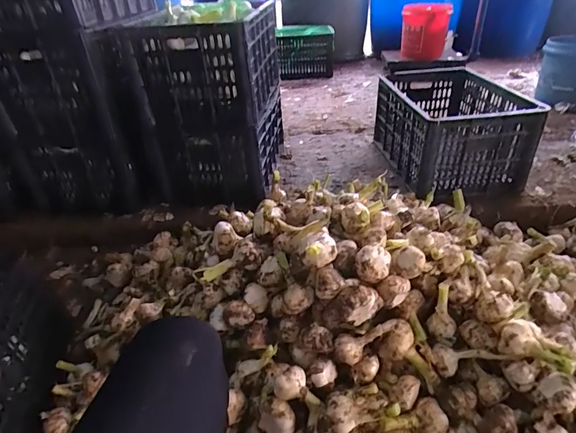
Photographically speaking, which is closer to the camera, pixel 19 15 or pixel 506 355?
pixel 506 355

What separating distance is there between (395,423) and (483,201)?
0.736 metres

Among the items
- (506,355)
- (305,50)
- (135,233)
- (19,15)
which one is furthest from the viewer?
(305,50)

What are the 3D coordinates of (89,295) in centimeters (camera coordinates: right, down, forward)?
(-48.7, 19.2, 92.5)

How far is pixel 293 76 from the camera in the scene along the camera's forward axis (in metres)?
2.492

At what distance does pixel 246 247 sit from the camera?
2.043 ft

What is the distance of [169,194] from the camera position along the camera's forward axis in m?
1.110

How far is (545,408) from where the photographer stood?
18.40 inches

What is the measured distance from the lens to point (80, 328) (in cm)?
84.3

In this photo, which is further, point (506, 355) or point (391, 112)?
point (391, 112)

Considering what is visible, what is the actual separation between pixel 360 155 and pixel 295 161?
0.229m

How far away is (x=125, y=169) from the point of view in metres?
1.047

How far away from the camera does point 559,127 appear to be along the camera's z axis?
57.38 inches

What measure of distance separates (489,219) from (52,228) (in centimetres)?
119.9

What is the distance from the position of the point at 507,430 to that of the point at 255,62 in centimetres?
95.0

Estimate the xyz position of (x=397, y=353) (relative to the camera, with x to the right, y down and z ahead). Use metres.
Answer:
(0.155, 0.193, 0.533)

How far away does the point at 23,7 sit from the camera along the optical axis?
75.6 cm

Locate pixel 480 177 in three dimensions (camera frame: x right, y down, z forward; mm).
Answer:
(513, -104, 1003)

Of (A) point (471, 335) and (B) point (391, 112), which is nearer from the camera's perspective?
(A) point (471, 335)

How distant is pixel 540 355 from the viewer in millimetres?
494

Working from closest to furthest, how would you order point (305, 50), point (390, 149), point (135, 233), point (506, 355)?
point (506, 355), point (135, 233), point (390, 149), point (305, 50)

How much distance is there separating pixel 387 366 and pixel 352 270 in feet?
0.493

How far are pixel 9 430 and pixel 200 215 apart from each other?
0.588 m
